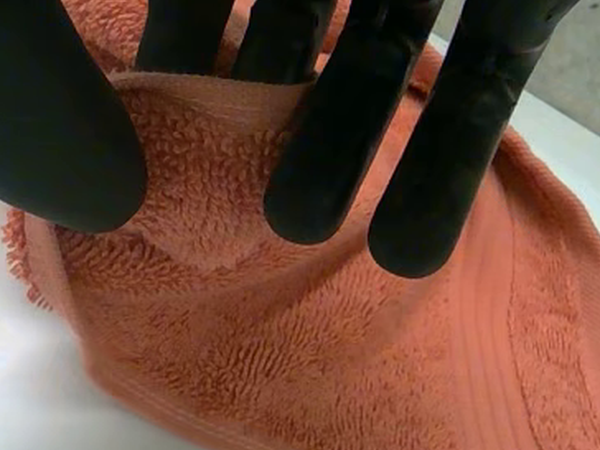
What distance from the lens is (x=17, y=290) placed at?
0.188 m

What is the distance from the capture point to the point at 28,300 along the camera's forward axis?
0.609 ft

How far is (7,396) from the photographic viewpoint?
6.31 inches

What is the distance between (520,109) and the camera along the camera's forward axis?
678 mm

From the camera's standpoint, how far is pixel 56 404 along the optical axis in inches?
6.46

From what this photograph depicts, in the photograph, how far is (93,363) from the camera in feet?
0.575

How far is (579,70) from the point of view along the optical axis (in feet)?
2.326
